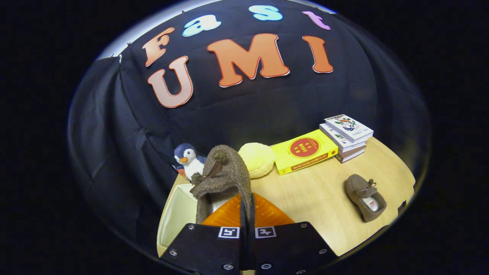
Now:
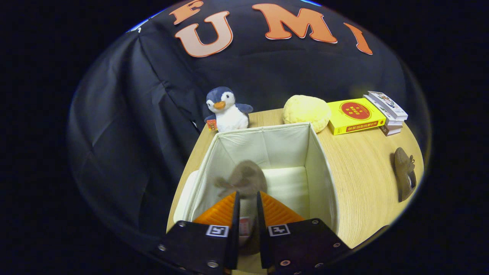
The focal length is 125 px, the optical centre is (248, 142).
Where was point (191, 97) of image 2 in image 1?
[168, 144]
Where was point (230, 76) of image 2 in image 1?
[196, 126]
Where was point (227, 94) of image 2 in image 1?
[188, 151]
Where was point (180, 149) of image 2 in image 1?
[162, 186]
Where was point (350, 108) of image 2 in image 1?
[299, 146]
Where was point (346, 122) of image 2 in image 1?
[291, 163]
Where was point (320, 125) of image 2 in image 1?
[263, 171]
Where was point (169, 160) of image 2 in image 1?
[154, 195]
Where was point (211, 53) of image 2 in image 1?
[178, 105]
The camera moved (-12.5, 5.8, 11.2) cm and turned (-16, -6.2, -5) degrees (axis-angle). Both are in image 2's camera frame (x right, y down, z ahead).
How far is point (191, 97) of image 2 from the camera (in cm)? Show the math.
Match in image 1: (168, 144)
Lens distortion: too large to triangulate
Estimated depth ≈ 68.7 cm
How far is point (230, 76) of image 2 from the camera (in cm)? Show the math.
Match in image 1: (196, 126)
Lens distortion: too large to triangulate
Estimated depth ≈ 54.6 cm
